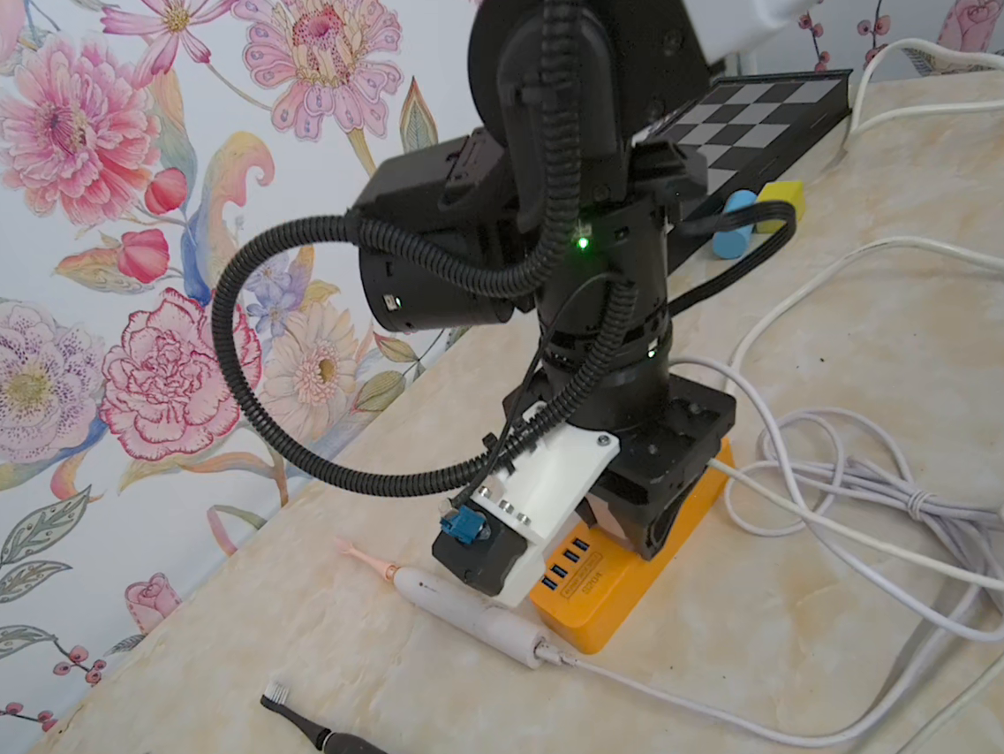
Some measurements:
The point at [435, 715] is zero centimetres above the table.
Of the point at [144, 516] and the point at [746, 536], the point at [144, 516] is higher.
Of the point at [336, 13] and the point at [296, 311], the point at [336, 13] is higher.
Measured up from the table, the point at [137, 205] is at twenty-seven centimetres.
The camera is thirty-three centimetres above the table.
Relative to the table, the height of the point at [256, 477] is three centimetres.
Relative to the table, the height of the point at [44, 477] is sixteen centimetres.
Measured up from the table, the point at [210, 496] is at four centimetres.
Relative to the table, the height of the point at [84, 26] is thirty-seven centimetres.
